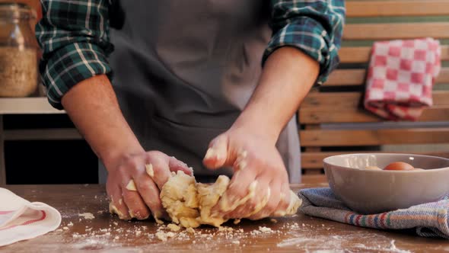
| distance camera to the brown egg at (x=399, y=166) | 1.25 metres |
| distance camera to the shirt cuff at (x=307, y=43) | 1.42 metres |
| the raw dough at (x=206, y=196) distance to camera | 1.21 metres |
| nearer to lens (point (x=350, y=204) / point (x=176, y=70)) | Point (x=350, y=204) |
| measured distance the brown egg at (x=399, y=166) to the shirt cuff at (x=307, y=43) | 0.31 metres |
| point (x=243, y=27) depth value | 1.68 metres |
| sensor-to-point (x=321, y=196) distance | 1.31 metres |
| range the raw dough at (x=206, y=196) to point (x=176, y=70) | 0.53 metres |
